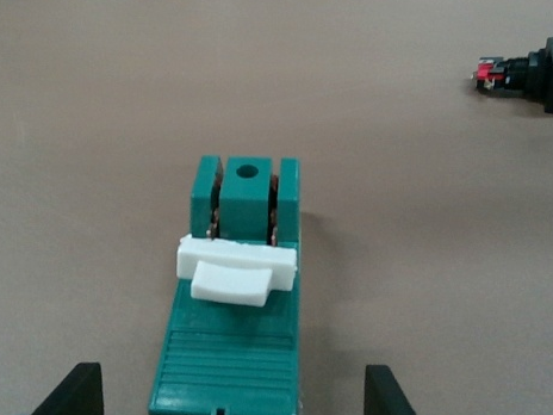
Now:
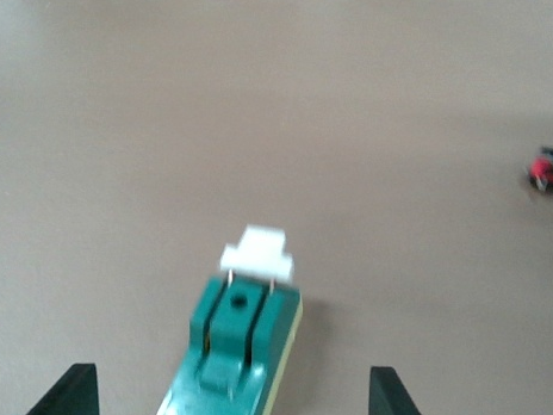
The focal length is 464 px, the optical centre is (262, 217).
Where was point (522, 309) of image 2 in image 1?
[514, 183]
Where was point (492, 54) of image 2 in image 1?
[401, 7]
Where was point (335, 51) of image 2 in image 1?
[253, 12]
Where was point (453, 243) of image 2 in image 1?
[427, 141]
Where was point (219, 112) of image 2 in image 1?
[143, 63]
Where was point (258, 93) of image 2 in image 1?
[181, 46]
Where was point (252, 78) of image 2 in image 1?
[171, 34]
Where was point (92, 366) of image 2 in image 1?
on the gripper
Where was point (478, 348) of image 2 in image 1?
[489, 219]
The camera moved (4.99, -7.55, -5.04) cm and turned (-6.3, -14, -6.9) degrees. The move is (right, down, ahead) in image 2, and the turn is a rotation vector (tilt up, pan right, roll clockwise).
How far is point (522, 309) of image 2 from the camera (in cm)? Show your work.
In image 1: (514, 183)
Lens distortion: small
Without the rotation = (514, 183) rotated by (6.3, 14, 6.9) degrees = (698, 164)
Shift in x = 698 − 522 = 176 px
Pixels from centre = 698 − 262 = 436 px
Depth = (focal length × move right − pixels from centre × move ahead) ÷ shift = (464 × 4.99 − 436 × (-5.04)) ÷ 176 = (2315.36 − (-2197.44)) ÷ 176 = 4512.8 ÷ 176 = 25.6 cm
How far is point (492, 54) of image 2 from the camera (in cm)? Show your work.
In image 1: (401, 7)
Lens distortion: small
Without the rotation = (401, 7) rotated by (6.3, 14, 6.9) degrees = (585, -60)
Shift in y = -60 − 54 = -114 px
Pixels from centre = -60 − 217 = -277 px
Depth = (focal length × move down − pixels from centre × move ahead) ÷ shift = (464 × (-7.55) − (-277) × (-5.04)) ÷ (-114) = (-3503.2 − 1396.08) ÷ (-114) = -4899.28 ÷ (-114) = 43.0 cm
